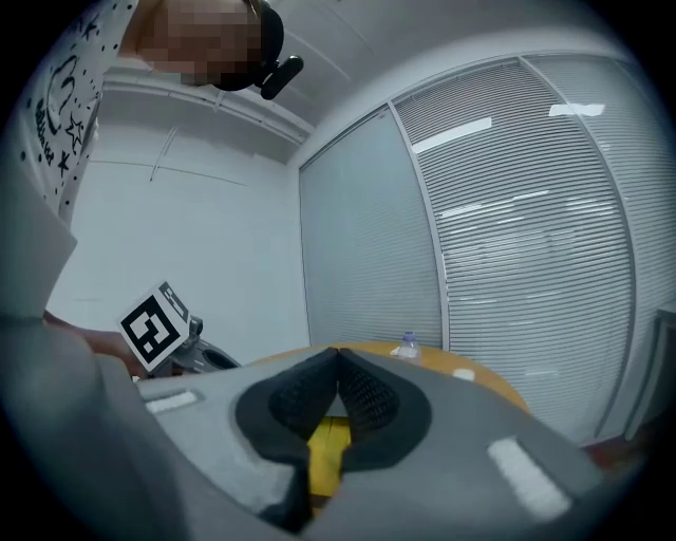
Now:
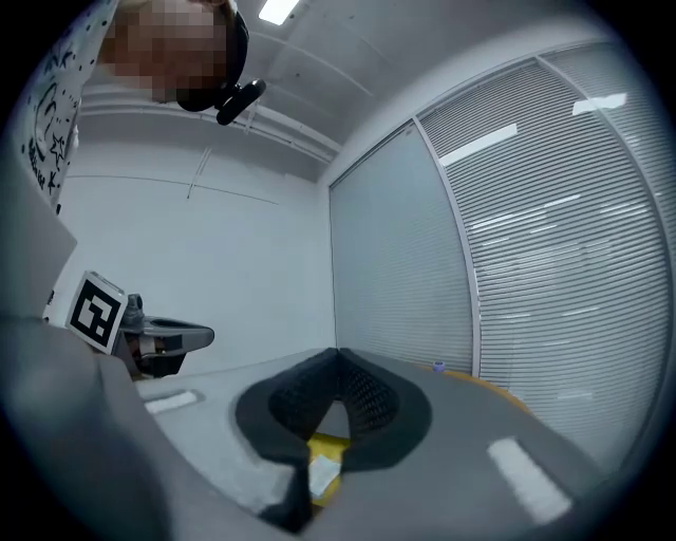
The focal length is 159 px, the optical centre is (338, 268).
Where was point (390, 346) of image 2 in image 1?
[361, 328]
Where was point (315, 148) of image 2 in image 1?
[287, 129]
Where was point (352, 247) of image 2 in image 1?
[321, 231]
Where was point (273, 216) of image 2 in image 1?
[239, 198]
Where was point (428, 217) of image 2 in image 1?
[398, 201]
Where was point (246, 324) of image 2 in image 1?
[213, 314]
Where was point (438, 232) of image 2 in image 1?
[408, 216]
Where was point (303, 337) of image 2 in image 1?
[274, 325]
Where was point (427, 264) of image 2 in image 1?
[396, 247]
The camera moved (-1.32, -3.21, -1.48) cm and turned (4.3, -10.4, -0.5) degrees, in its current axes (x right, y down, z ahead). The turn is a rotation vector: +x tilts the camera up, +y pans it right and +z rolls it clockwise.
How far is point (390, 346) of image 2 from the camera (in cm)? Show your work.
In image 1: (361, 328)
Lens distortion: small
Corrected for the turn = (361, 328) rotated by (-4.3, 10.4, 0.5) degrees = (392, 346)
Disparity in x = 392 - 390 = 2 px, too small to triangulate
Estimated depth: about 95.6 cm
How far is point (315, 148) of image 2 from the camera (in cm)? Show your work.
In image 1: (287, 129)
Lens distortion: too large to triangulate
Estimated depth: about 157.9 cm
